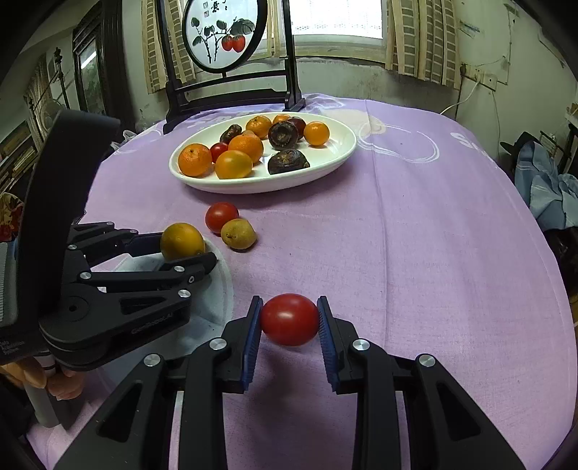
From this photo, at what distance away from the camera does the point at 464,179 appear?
23.3 centimetres

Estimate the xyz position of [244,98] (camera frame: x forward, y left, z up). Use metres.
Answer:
(0.450, 0.112, 0.360)

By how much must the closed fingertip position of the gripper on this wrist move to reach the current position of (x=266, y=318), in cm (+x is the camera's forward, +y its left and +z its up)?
(-2.3, 1.3, 0.1)

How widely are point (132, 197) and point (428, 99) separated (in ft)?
3.894

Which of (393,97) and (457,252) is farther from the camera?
(393,97)

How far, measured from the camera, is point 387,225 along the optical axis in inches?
7.56

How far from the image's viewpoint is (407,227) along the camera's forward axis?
0.187m

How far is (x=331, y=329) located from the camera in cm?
8.9

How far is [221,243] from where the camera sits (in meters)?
0.193

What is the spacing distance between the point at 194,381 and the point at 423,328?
14.0cm

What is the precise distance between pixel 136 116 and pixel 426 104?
1.869m

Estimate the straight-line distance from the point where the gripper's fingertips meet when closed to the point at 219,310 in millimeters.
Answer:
57

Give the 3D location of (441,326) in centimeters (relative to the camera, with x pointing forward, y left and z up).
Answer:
(12.3, -10.6, -5.6)

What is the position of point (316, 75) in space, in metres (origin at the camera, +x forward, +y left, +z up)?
(0.833, -0.125, 0.819)

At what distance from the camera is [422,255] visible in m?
0.165

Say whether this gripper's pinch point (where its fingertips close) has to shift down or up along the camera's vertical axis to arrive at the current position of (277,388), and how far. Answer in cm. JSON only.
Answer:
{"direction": "down", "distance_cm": 4.7}

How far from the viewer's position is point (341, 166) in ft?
0.869

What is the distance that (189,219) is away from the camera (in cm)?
21.7

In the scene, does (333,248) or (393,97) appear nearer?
(333,248)

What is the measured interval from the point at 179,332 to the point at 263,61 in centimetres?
120.0

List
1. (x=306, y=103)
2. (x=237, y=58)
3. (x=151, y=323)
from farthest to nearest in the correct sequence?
(x=306, y=103) → (x=237, y=58) → (x=151, y=323)

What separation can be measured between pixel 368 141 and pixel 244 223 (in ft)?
0.805

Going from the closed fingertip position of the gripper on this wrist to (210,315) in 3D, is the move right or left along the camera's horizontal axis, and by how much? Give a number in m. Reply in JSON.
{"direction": "left", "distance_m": 0.059}

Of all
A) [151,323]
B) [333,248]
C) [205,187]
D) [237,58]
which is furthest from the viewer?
[237,58]

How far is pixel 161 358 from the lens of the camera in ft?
0.207

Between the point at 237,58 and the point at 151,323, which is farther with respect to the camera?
the point at 237,58

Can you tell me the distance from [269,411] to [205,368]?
70 millimetres
